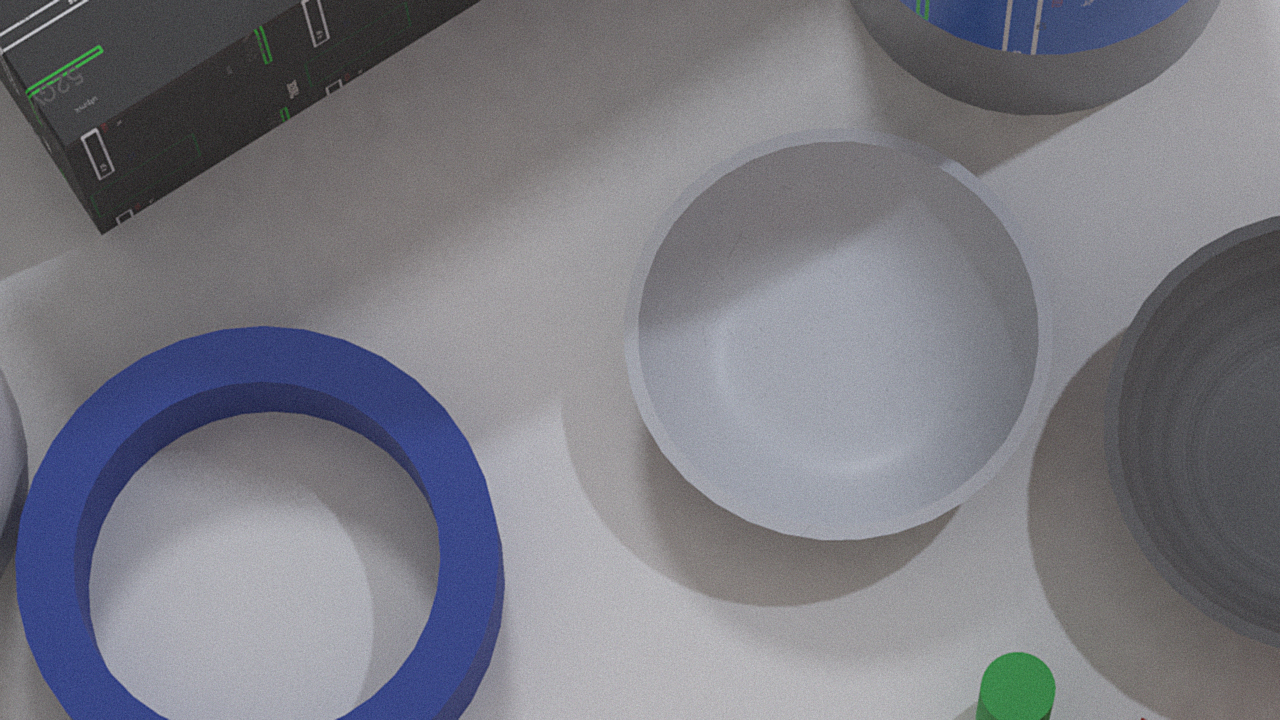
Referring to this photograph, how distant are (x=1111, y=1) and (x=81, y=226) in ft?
0.755

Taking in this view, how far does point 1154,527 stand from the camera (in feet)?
3.440

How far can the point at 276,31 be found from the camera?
3.441ft

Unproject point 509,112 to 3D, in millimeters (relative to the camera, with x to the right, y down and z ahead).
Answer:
(-28, -54, 1099)

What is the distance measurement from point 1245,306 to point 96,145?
243 millimetres

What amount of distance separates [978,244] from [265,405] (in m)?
0.155

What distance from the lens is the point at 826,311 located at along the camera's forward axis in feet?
3.544

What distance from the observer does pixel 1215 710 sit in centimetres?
105.8

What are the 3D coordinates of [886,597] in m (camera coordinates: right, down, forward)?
(0.052, 0.050, 1.067)

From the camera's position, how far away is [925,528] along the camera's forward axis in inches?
42.15

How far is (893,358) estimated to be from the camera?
1077 mm

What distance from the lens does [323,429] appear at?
1.080 m

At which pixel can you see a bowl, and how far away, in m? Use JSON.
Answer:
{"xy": [838, 334], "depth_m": 1.079}

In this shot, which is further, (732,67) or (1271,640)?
(732,67)

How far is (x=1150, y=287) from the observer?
42.66 inches
